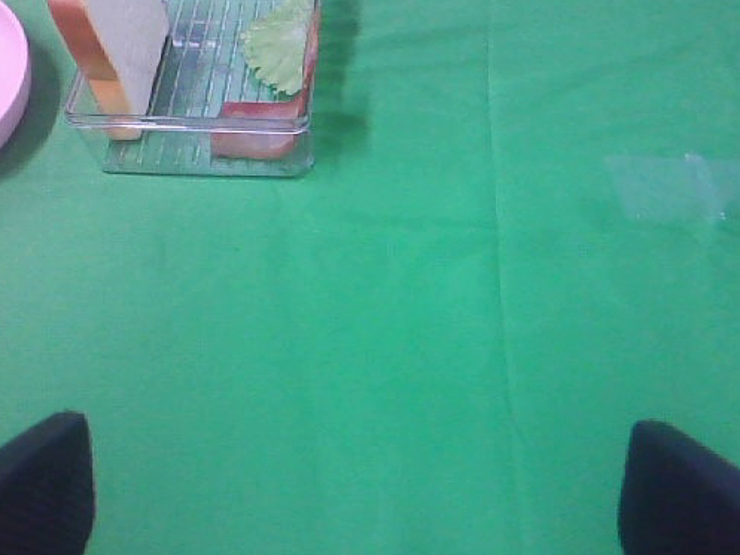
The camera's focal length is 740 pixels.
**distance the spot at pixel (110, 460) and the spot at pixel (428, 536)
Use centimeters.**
14.6 centimeters

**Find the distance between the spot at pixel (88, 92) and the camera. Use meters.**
The camera is 0.420 meters from the spot at pixel (88, 92).

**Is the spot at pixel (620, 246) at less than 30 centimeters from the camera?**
No

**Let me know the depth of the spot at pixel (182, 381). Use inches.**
I'd estimate 14.2 inches.

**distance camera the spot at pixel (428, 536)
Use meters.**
Close to 0.321 meters.

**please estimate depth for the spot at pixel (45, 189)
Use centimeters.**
That's 42.7 centimeters.

